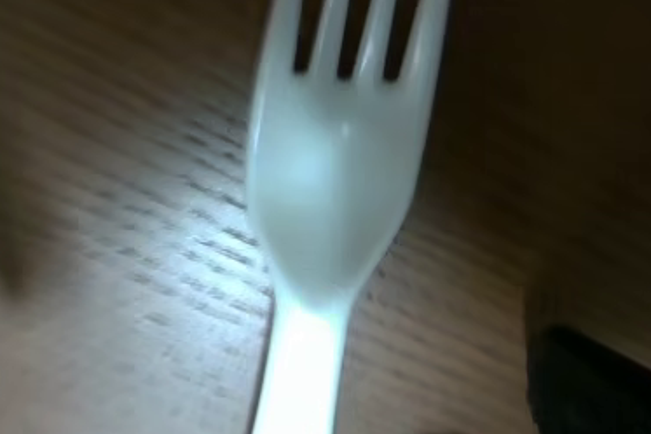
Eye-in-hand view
What distance is the white fork at (342,171) from the robot's fingertips (centimeters)? -> Roughly 3.5 cm
